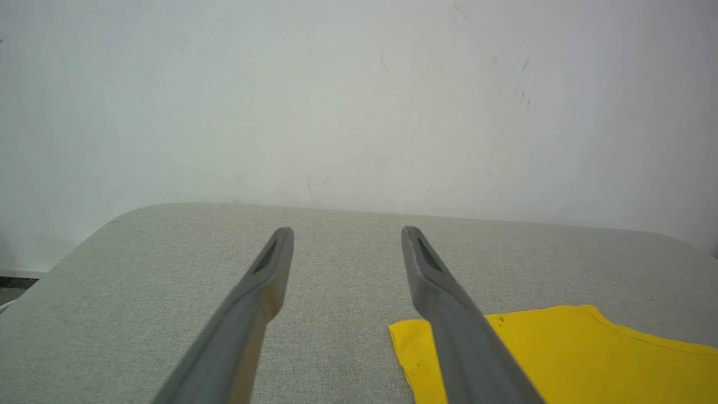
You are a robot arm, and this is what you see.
Query: Which is nearer in depth, pixel (316, 205) or pixel (92, 298)? Use a full sentence.
Result: Between pixel (316, 205) and pixel (92, 298), the one closer to the camera is pixel (92, 298).
Query: Let me know the depth of pixel (567, 235). [cm] No need to be exact. Use a full sentence.
Result: The camera sees pixel (567, 235) at a depth of 44 cm.
Query: Depth check: which is nearer the camera, pixel (336, 281) or pixel (403, 182)? Use a full sentence.
Result: In the depth comparison of pixel (336, 281) and pixel (403, 182), the closer one is pixel (336, 281).
Query: Pixel (580, 270): less than 20 cm from camera? Answer yes or no.
Result: no
Query: Pixel (320, 138) — depth? [cm] No need to be exact. Use a full sentence.
Result: The depth of pixel (320, 138) is 54 cm.
Query: Work out how far pixel (316, 205) is from pixel (403, 182). [cm] No need to be exact. Use a full sentence.
Result: A straight line from pixel (316, 205) to pixel (403, 182) would be 20 cm long.
Query: Pixel (336, 281) is how far from pixel (92, 298)? [cm] No need to be exact. Use a full sentence.
Result: The real-world distance between pixel (92, 298) and pixel (336, 281) is approximately 24 cm.
